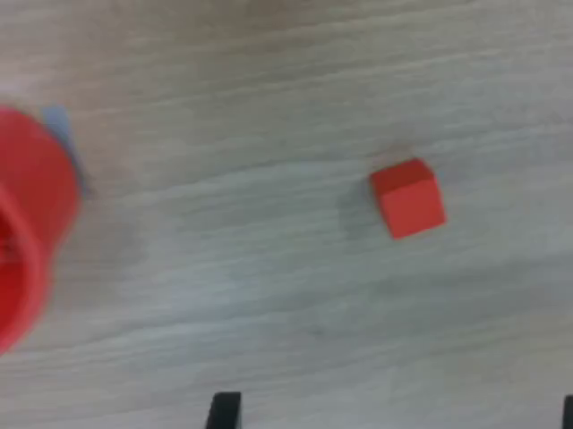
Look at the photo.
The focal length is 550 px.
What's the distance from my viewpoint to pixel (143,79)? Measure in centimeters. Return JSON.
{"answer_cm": 24}
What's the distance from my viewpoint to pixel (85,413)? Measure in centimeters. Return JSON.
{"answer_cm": 32}
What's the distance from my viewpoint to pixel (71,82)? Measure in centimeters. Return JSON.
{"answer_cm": 24}
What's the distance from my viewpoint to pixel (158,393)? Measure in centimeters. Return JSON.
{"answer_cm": 31}
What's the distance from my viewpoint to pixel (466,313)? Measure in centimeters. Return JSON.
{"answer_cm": 30}
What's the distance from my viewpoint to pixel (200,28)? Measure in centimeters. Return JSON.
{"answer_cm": 23}
